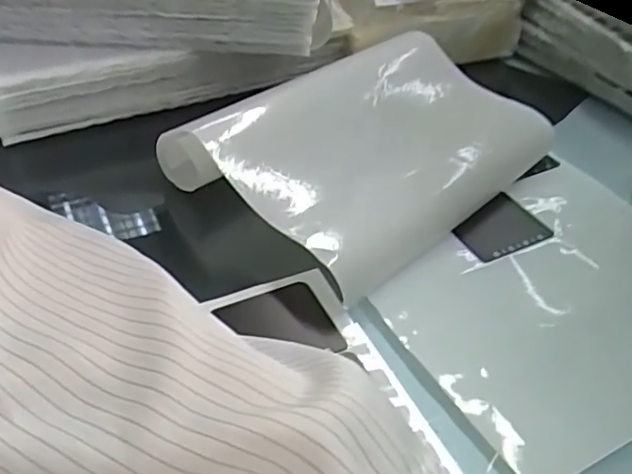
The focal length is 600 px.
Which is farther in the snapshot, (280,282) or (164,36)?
(164,36)

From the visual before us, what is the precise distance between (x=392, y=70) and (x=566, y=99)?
0.501 ft

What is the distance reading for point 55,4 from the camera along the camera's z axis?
40.9cm

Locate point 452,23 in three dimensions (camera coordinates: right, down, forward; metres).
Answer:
(0.110, -0.174, 0.485)

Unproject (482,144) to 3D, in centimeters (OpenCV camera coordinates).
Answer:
(10.6, -5.8, 37.9)

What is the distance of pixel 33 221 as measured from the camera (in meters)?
0.25

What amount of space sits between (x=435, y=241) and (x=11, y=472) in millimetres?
247

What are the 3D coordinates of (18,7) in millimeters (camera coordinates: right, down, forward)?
(-203, -157, 408)

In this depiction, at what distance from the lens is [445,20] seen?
1.579ft

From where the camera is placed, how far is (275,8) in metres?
0.40

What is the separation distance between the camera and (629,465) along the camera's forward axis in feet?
0.83

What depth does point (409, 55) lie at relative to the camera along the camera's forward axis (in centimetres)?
43.7

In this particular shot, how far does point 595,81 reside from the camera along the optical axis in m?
0.48

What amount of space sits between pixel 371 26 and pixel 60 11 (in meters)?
0.23

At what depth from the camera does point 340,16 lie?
477 mm

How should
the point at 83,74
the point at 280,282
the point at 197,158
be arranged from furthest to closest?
1. the point at 83,74
2. the point at 197,158
3. the point at 280,282

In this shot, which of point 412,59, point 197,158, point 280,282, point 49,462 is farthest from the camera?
point 412,59

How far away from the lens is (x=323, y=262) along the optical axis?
292 mm

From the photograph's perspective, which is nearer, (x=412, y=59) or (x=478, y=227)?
(x=478, y=227)

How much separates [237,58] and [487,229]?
215 millimetres

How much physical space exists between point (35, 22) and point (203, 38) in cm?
11.7

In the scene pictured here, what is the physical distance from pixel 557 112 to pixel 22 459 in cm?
43.9

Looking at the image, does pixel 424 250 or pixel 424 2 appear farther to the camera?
pixel 424 2
